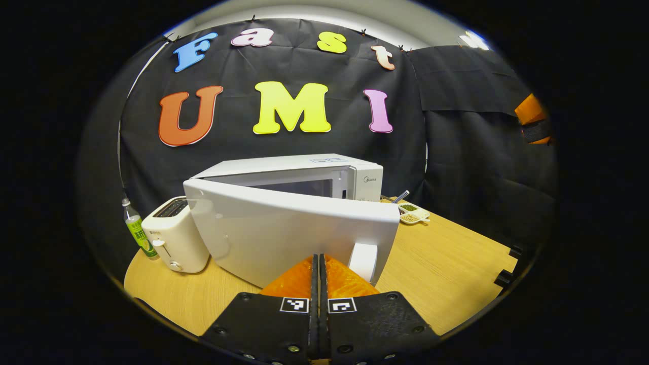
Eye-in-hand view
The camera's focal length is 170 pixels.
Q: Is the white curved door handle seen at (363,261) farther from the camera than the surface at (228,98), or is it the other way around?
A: The surface at (228,98).
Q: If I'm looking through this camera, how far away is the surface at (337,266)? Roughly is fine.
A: ~0.11 m.
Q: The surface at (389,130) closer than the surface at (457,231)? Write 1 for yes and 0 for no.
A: 0
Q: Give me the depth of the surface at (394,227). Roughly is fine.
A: ~0.12 m.
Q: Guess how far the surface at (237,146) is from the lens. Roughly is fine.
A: ~0.54 m.
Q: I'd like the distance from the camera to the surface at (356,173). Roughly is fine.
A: ~0.29 m.
